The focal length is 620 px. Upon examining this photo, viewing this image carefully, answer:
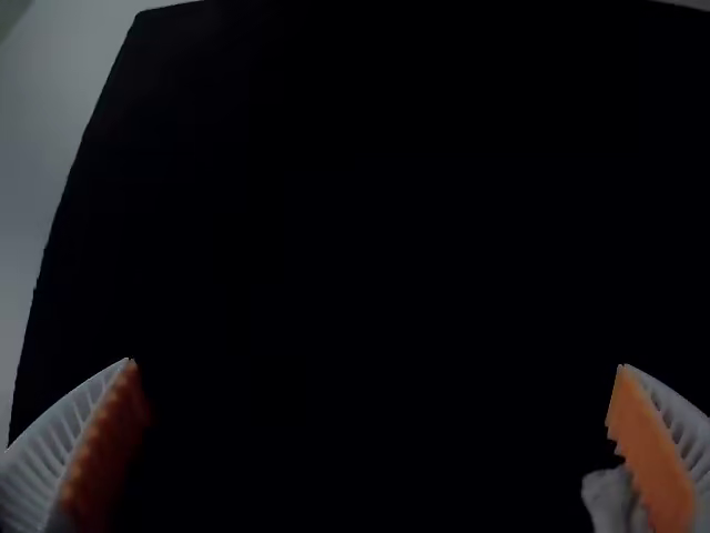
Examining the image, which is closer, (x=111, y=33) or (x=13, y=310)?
(x=13, y=310)

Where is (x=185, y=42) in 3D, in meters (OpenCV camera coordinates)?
(-0.206, -0.246, 0.568)

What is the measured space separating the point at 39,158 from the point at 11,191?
44 mm

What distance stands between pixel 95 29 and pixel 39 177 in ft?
0.90

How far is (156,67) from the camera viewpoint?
542 mm

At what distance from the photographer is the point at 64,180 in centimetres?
44.5

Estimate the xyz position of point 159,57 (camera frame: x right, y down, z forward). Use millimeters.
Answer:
(-230, -227, 555)

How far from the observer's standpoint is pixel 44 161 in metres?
0.46

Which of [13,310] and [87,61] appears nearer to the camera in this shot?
[13,310]

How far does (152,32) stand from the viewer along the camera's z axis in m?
0.59

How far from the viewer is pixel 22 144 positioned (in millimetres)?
481

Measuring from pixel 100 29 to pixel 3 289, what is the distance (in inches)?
15.36

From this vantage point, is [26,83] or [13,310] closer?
[13,310]

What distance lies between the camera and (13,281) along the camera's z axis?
385 millimetres

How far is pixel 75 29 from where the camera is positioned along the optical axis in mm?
620

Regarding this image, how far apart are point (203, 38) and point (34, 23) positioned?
0.33m

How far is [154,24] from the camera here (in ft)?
1.97

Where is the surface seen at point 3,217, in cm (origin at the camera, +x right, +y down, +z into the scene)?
(-32.4, -5.2, 42.5)

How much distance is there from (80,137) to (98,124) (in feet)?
0.07

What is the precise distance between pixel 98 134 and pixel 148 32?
0.18 metres

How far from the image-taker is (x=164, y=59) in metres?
0.55
